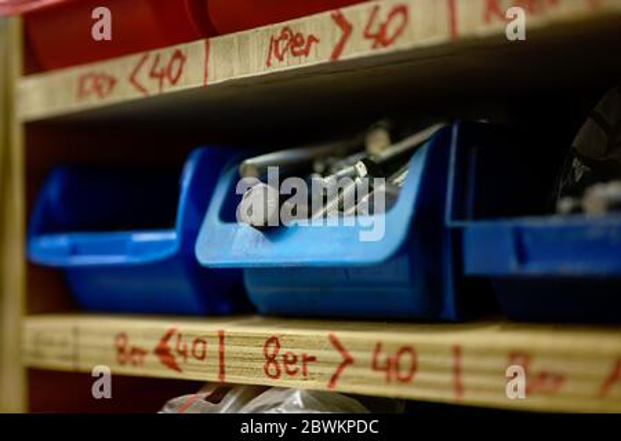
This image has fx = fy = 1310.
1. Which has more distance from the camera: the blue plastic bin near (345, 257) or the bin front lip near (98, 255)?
bin front lip
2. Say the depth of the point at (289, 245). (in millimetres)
527
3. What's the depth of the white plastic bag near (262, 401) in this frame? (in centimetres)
56.4
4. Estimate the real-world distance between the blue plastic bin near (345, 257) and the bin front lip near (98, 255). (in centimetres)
15.4
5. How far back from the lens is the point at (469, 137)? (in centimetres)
51.5
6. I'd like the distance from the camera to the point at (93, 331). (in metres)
0.591
